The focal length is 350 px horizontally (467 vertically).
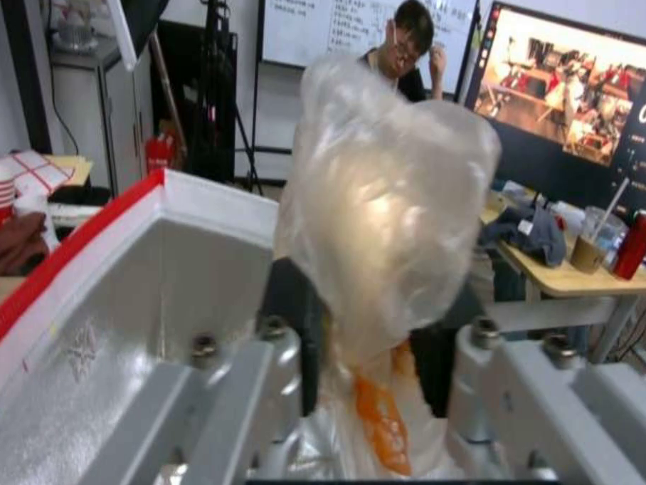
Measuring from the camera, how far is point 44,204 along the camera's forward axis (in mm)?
943

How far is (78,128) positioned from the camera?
145.2 centimetres

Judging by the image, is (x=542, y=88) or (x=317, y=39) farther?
(x=317, y=39)

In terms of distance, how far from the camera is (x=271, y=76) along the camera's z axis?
242.3cm

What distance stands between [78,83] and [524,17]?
1.61 metres

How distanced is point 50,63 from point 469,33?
2398 mm

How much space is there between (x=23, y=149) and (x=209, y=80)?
0.88m

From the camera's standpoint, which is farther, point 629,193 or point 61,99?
point 61,99

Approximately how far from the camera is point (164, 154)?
231.6cm

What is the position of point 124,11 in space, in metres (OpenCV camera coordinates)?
(-0.534, -0.467, 0.934)

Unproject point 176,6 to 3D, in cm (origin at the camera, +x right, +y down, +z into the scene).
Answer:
(-93.6, -113.6, 222.1)

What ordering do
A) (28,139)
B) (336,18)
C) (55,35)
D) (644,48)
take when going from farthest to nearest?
(336,18)
(55,35)
(28,139)
(644,48)

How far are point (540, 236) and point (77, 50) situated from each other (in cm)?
176.6

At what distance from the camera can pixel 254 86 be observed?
2330 millimetres

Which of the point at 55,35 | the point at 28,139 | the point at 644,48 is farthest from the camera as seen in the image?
the point at 55,35

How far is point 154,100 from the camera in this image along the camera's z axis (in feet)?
7.69

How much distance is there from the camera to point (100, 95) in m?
1.45

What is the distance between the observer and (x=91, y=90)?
1423 millimetres

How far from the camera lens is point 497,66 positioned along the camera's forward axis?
3.290ft

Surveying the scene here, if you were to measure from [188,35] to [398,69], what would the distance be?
145.7cm

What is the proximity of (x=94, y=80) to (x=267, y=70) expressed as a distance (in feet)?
3.91

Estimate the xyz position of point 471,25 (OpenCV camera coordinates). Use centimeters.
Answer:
(103.4, -113.4, 237.3)
